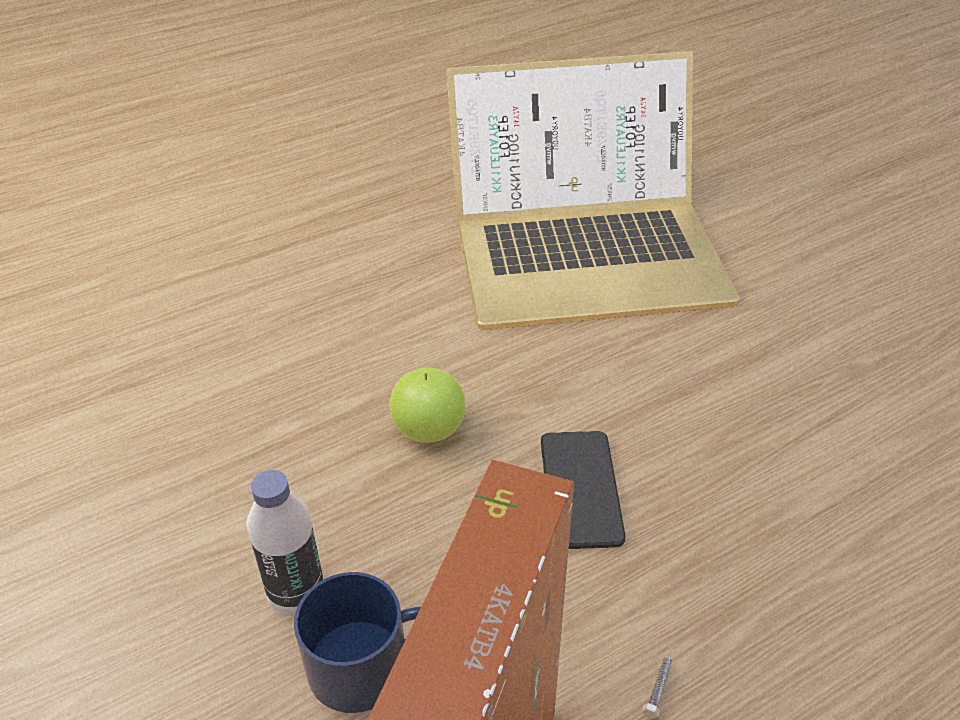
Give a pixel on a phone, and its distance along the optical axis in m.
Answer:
[591,486], 0.965 m

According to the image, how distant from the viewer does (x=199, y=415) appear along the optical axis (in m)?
1.057

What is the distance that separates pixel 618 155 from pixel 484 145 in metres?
0.186

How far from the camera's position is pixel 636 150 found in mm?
1303

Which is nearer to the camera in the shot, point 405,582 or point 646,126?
point 405,582

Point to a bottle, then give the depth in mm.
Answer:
[282, 542], 795 mm

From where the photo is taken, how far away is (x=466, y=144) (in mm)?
1275

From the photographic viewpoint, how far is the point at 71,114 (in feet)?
5.151

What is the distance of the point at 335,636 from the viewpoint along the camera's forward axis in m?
0.848

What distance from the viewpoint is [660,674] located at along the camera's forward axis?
811 mm

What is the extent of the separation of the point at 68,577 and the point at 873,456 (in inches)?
32.20

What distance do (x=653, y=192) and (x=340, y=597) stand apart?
2.484 ft

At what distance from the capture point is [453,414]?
985 mm

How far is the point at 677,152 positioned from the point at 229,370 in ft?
2.197

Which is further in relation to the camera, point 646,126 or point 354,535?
point 646,126

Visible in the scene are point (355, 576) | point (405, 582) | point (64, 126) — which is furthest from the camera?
point (64, 126)

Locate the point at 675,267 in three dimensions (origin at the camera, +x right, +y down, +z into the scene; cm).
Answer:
(25.2, -11.9, 122.5)

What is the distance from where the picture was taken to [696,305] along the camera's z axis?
1173mm

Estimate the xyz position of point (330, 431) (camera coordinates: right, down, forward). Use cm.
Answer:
(-16.3, 7.8, 103.7)
